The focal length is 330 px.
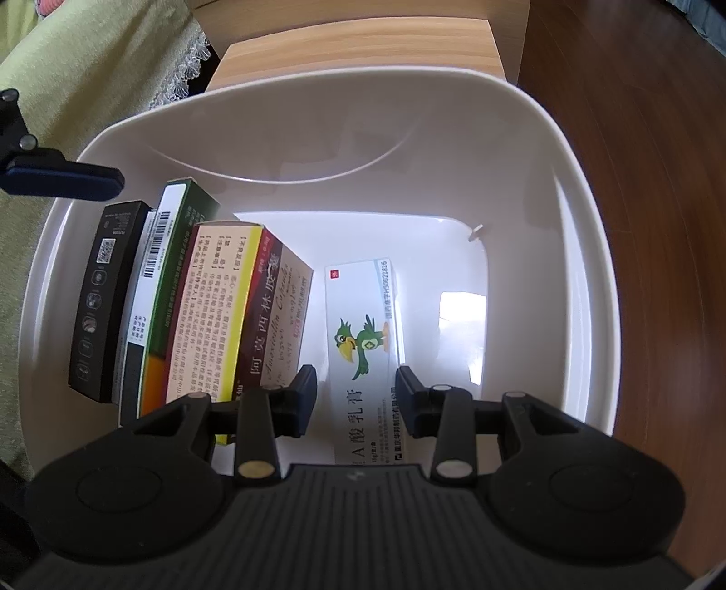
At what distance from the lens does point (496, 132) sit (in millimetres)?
126

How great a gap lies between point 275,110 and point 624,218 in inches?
20.91

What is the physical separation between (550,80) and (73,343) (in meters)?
0.820

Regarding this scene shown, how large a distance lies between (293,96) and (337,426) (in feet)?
0.594

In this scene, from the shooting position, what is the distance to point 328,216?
0.223 m

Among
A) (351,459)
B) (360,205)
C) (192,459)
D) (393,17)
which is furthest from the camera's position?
(393,17)

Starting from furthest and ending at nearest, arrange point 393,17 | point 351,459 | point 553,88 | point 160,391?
1. point 553,88
2. point 393,17
3. point 351,459
4. point 160,391

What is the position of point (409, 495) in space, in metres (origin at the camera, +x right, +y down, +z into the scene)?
(0.009, 0.035, 0.049)

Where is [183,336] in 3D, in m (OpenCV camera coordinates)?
(-0.081, 0.022, 0.143)

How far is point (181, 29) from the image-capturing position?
1.327 feet

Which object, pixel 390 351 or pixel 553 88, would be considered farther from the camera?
pixel 553 88

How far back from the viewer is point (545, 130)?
10.1 centimetres

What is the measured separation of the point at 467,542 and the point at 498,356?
146mm

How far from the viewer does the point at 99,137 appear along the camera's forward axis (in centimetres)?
14.9

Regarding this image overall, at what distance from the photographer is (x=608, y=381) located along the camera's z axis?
77mm

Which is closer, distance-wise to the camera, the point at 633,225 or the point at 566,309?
the point at 566,309

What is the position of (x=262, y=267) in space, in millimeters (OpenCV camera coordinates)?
(-43, -10, 153)

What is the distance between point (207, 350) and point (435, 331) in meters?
0.127

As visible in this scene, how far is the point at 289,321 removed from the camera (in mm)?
186

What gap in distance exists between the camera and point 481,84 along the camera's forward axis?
11.1 cm

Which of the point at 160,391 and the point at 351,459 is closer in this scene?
the point at 160,391

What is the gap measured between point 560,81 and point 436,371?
26.63 inches

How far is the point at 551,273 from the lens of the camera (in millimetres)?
111
